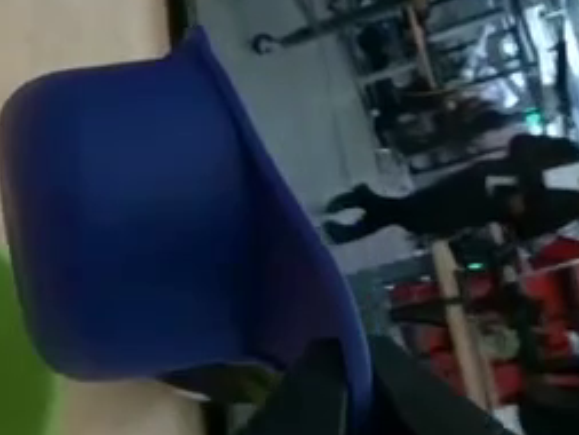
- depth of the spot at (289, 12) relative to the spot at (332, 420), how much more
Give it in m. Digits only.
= 4.30
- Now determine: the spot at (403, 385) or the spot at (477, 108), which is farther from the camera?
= spot at (477, 108)
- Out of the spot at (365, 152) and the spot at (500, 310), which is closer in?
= spot at (500, 310)
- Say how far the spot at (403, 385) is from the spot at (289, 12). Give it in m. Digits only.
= 4.45
